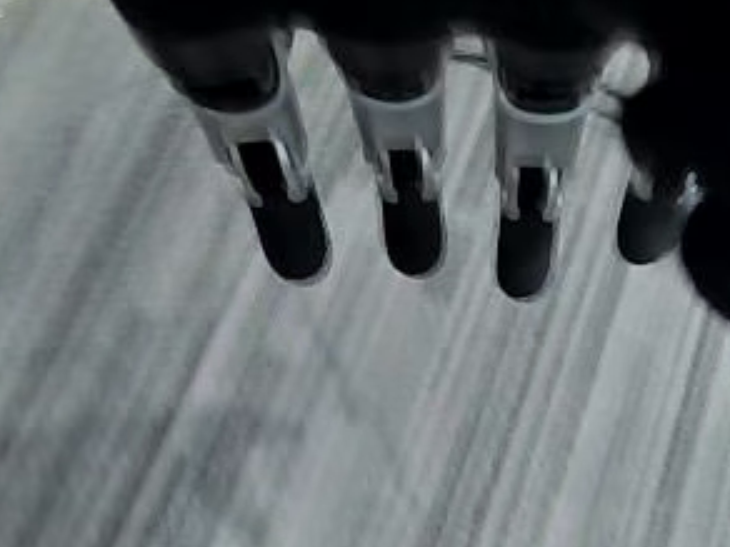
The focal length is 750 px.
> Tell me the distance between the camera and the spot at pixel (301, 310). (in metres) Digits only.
0.625
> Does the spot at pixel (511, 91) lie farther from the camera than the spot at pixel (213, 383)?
nope
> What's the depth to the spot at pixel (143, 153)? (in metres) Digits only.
0.657
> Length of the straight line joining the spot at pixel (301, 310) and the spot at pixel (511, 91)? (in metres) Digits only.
0.484
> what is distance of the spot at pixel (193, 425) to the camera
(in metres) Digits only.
0.587
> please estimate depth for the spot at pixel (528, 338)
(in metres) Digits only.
0.625
